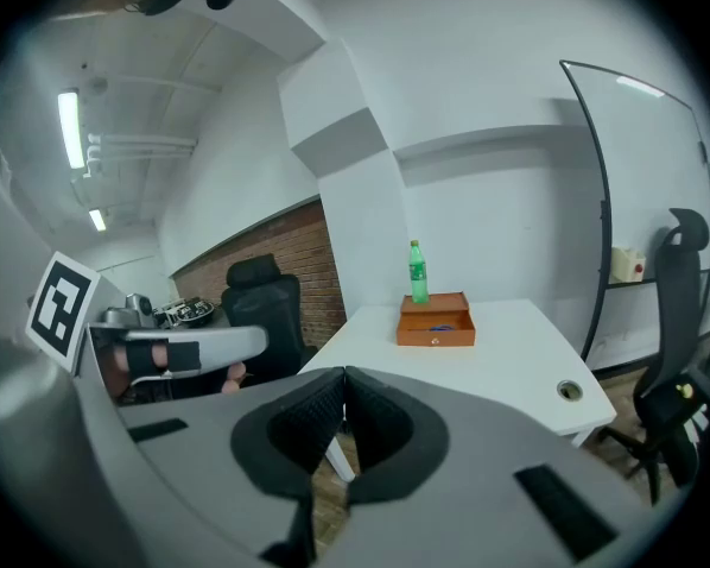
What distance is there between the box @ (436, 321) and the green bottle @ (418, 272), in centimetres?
18.9
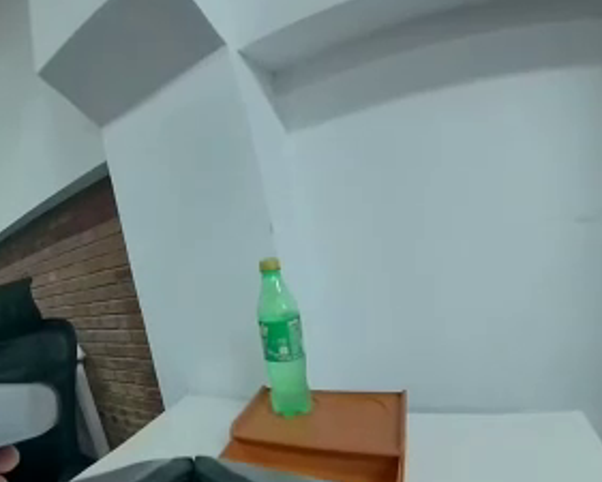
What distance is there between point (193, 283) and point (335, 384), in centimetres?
43.4
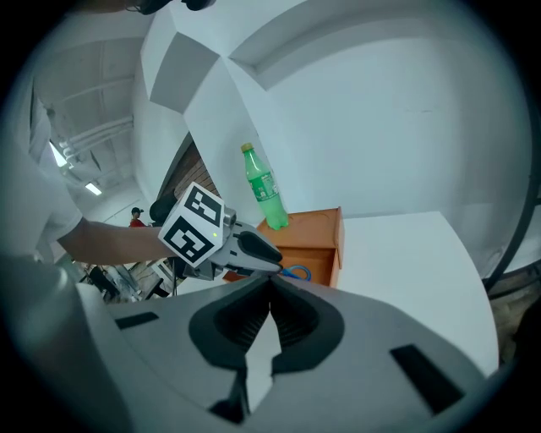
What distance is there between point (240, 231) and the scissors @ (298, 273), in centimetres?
16.4
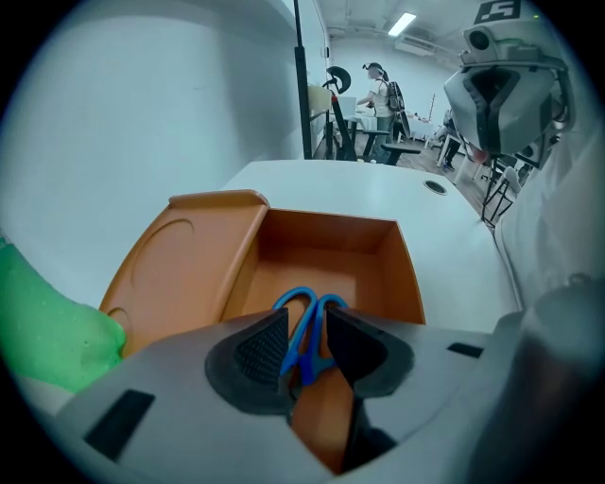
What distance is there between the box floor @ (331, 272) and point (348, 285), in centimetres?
2.1
